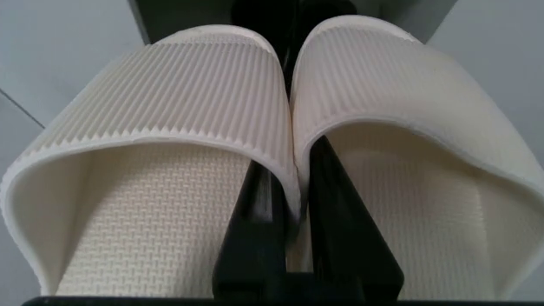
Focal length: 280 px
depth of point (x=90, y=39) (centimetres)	31
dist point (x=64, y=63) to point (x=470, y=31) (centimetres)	43
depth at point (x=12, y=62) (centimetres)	37
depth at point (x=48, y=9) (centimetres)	28
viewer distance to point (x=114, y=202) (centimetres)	12
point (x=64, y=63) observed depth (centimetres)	35
